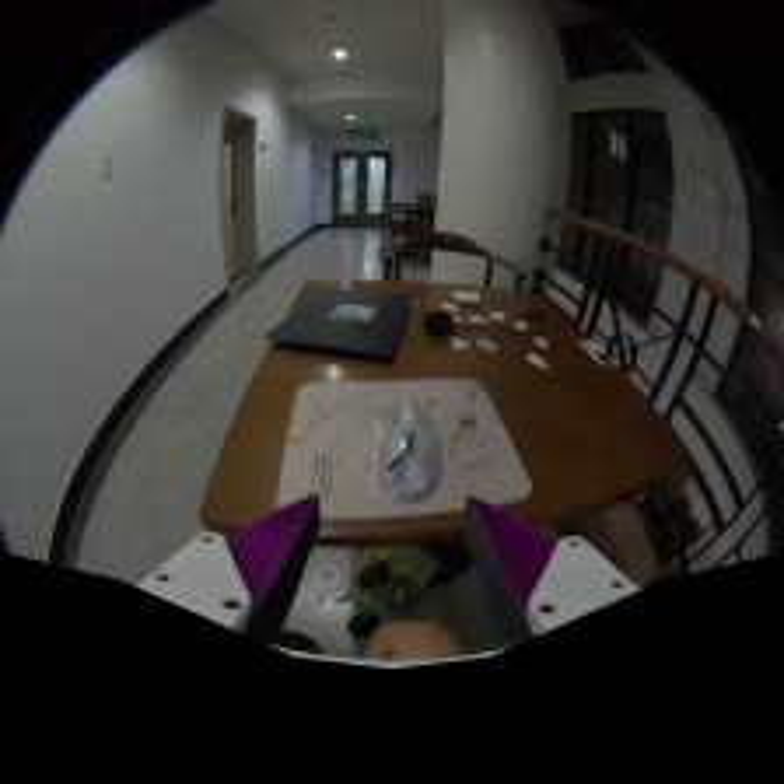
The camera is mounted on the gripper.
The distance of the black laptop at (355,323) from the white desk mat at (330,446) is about 0.294 m.
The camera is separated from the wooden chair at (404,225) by 4.269 m.
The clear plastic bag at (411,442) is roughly 0.060 m across.
